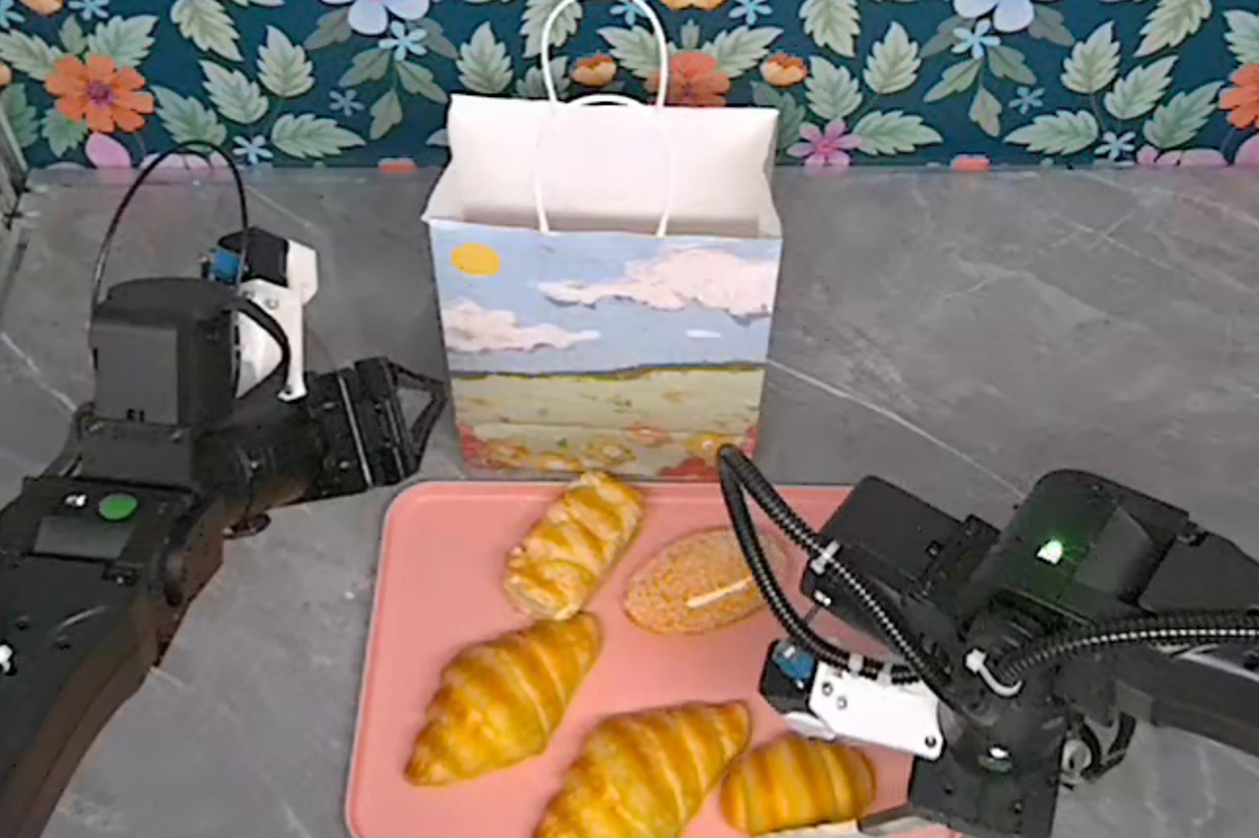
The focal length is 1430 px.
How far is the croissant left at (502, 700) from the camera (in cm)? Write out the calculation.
Opposite edges: (405, 748), (599, 651)
Physical span ≈ 13.6 cm
Span in pixels = √((599 − 405)² + (748 − 651)²) = 217 px
Distance = focal length × physical span / span in pixels = 1430 × 13.6 / 217 = 89.6 cm
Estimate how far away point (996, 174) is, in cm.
126.7
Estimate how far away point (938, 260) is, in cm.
118.2
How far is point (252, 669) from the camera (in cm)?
95.8
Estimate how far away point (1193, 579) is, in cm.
52.7
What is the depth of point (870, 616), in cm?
62.6
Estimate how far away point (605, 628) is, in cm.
96.0
